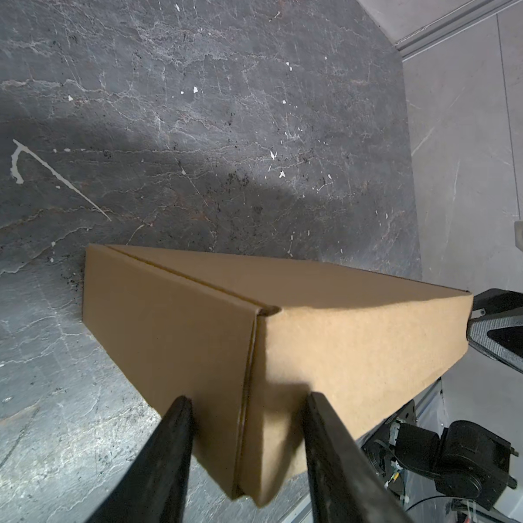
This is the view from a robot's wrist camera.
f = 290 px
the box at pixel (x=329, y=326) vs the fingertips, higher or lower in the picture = higher
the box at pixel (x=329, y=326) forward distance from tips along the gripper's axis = 1 centimeter
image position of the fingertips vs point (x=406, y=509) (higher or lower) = higher
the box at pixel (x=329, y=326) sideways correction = 3 centimeters to the right
